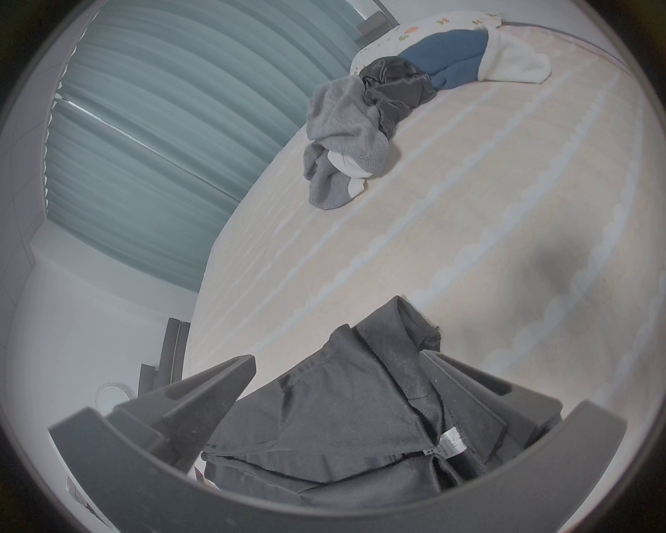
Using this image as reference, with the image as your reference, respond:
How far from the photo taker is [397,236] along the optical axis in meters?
0.183

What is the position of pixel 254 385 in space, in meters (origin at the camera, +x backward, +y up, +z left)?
(-0.251, -0.196, 0.130)

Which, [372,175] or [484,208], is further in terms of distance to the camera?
[372,175]

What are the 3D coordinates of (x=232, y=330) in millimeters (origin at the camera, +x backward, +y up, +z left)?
(-394, -157, 245)

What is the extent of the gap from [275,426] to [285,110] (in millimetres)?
1571

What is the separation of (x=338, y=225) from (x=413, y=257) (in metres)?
0.129

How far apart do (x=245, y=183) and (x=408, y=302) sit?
160.3 cm

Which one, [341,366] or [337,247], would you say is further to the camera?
[337,247]

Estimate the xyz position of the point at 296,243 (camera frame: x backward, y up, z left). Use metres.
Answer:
(-0.324, 0.043, 0.067)

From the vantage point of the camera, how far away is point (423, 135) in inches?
8.21

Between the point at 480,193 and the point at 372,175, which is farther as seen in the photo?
the point at 372,175

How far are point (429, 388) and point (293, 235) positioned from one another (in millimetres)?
318

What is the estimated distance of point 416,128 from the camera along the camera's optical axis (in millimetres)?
225

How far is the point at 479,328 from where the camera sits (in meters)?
0.103

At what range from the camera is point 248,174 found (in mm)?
1287

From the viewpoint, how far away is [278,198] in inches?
20.56

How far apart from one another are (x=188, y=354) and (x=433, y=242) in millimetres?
1105

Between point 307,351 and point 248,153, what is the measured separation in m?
1.497

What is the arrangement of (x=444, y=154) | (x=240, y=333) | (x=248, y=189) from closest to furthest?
(x=444, y=154) → (x=240, y=333) → (x=248, y=189)

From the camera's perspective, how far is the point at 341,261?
22.5 centimetres

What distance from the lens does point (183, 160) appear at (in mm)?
1041

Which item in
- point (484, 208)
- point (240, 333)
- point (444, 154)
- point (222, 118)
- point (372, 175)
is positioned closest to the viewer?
point (484, 208)

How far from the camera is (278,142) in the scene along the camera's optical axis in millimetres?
1157
